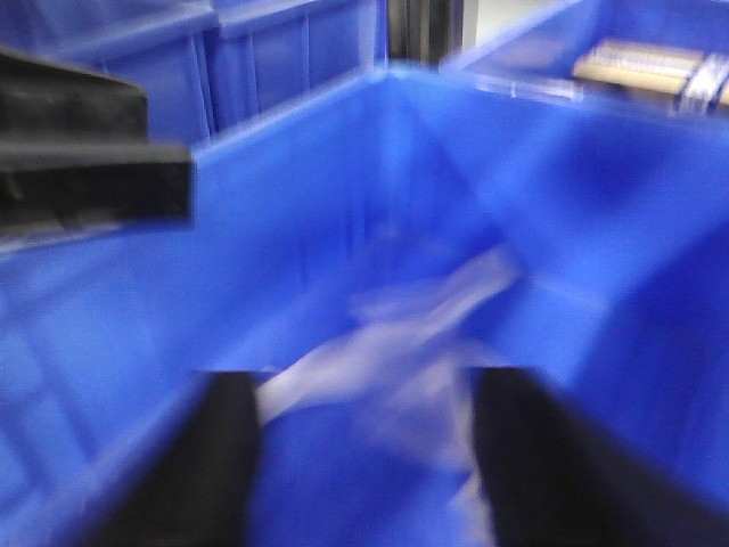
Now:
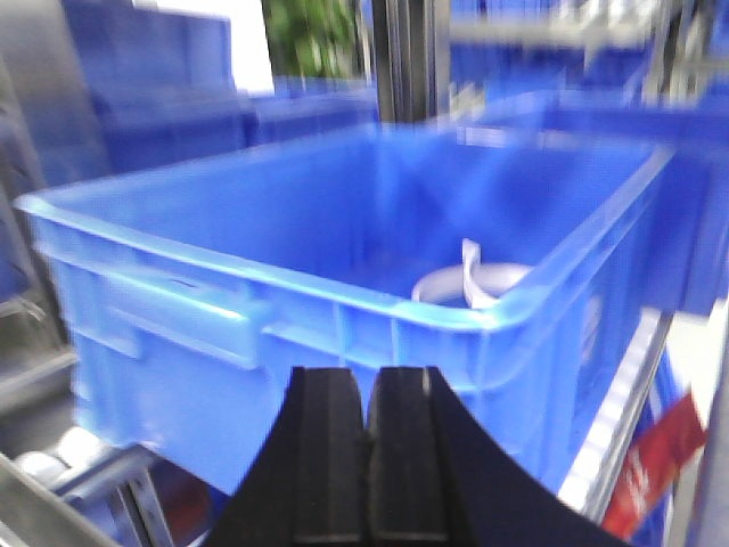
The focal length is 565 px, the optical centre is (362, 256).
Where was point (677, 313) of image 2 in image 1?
out of view
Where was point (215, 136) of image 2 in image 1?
[165, 61]
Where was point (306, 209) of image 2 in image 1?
[287, 206]
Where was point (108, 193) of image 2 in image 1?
out of view
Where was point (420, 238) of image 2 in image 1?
[440, 215]
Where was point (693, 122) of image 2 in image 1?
out of view
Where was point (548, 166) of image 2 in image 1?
[633, 151]
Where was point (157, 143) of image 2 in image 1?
hidden
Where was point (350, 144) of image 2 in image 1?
[346, 100]
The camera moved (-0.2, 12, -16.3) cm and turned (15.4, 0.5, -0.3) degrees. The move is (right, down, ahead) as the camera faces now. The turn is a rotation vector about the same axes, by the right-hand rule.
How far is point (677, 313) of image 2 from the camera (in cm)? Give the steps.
Match in image 1: out of view, so can't triangulate
Depth ≈ 58.1 cm
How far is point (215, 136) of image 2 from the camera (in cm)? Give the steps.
Match in image 1: (165, 61)
Lens distortion: small
Without the rotation = (165, 61) rotated by (-15.4, -0.5, 0.3) degrees = (171, 219)
Parallax in y = 219 - 136 = 83 px
Pixels from centre = 219 - 256 = -37 px
Depth = (focal length · move down - pixels from centre · move ahead) / parallax = (565 · 12 - (-37) · (-16.3)) / 83 = (6780 - 603.1) / 83 = 6176.9 / 83 = 74.4 cm
